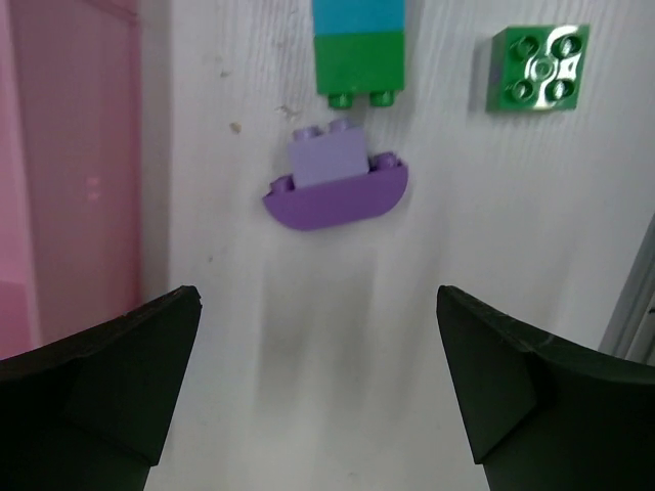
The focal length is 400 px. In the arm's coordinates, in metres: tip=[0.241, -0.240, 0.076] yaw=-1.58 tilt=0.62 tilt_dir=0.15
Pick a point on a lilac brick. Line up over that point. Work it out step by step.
Lilac brick: pixel (335, 155)
Spot straight below the gripper: (333, 250)
Offset right in the picture ≈ 0.004 m
Offset up in the picture ≈ 0.049 m
Picture right, in the arm's axes = (cos(yaw), sin(yaw)) = (cos(-1.58), sin(-1.58)) = (-0.009, -1.000)
Picture up, in the arm's axes = (-sin(yaw), cos(yaw)) = (1.000, -0.009)
Move = offset right × picture right + offset up × picture up = 0.004 × (-0.009, -1.000) + 0.049 × (1.000, -0.009) = (0.049, -0.004) m
Goal = tip + move = (0.241, -0.240) + (0.049, -0.004) = (0.290, -0.244) m
Distance to move = √(0.049² + (-0.004)²) = 0.049 m
Lined up before moving (within 0.02 m)? 0.049 ≥ 0.02, so no
